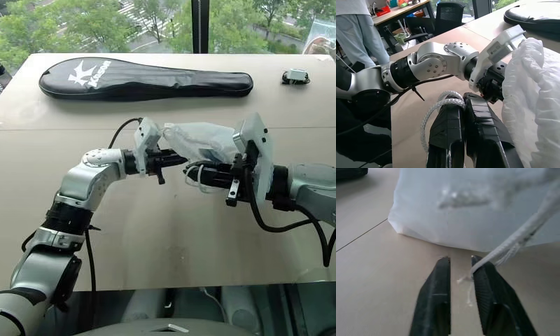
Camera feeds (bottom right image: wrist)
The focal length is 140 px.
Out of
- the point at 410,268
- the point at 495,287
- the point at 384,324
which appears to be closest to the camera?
the point at 495,287

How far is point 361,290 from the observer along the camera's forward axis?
0.437ft

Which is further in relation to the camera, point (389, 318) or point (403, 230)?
point (403, 230)

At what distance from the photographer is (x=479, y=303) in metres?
0.07

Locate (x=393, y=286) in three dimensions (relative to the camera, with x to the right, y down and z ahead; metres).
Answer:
(-0.057, 0.035, 0.143)

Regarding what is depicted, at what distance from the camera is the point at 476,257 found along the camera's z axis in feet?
0.28

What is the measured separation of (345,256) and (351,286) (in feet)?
0.14

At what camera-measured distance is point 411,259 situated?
17.2 centimetres

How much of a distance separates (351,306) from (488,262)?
125 millimetres

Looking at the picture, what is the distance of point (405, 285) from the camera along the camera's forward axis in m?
0.14

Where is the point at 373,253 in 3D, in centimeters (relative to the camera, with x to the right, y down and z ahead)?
(-9.1, 0.1, 16.8)

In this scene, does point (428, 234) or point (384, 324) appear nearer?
point (384, 324)

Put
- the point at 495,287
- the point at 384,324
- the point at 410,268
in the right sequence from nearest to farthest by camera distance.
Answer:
1. the point at 495,287
2. the point at 384,324
3. the point at 410,268

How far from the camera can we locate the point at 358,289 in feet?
0.44

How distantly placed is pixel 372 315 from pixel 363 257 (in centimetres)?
7.1

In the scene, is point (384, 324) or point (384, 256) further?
point (384, 256)

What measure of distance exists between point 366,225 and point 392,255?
7.1 centimetres

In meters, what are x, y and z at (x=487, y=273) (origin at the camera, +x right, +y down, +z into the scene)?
(0.020, 0.011, 0.070)

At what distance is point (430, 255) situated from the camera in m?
0.18

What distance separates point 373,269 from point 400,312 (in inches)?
2.33

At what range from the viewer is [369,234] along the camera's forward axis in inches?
7.45

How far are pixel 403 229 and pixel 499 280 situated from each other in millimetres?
157

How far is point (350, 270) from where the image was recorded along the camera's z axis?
0.15 meters
